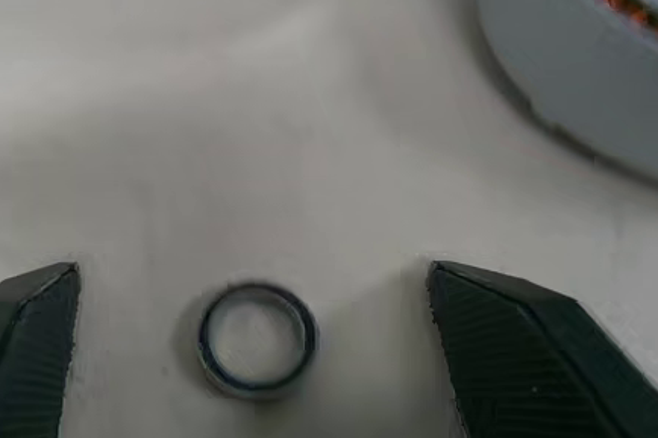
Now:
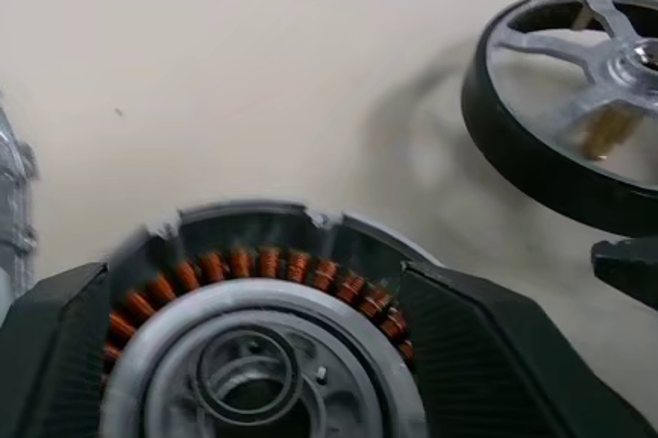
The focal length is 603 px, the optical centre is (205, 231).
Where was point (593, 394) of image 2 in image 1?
on the gripper
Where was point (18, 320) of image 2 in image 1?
on the gripper
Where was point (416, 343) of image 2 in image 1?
on the gripper
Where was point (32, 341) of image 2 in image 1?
on the gripper
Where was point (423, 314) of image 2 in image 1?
on the gripper
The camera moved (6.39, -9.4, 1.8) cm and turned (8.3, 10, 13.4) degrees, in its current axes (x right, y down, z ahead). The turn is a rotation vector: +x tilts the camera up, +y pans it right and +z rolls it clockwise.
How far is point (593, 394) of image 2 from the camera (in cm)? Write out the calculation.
In image 1: it moves with the camera, so can't triangulate
Estimated depth ≈ 6.2 cm
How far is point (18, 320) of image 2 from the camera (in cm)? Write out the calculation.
In image 1: it moves with the camera, so can't triangulate
Estimated depth ≈ 9.1 cm
